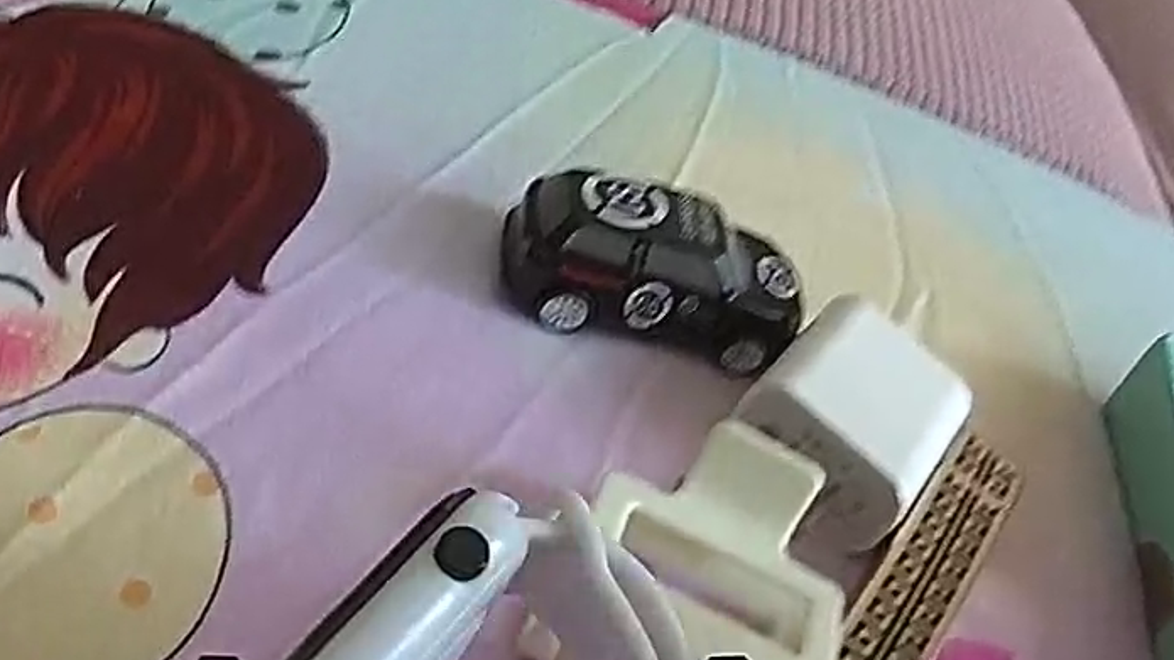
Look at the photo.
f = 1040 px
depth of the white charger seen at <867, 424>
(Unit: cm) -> 20.2
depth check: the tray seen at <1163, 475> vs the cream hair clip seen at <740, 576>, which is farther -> tray
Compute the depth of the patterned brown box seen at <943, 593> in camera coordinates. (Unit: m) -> 0.193
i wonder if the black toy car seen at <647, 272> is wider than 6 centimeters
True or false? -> False.
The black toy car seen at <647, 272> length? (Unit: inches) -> 2.9
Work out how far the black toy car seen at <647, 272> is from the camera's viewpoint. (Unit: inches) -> 8.7
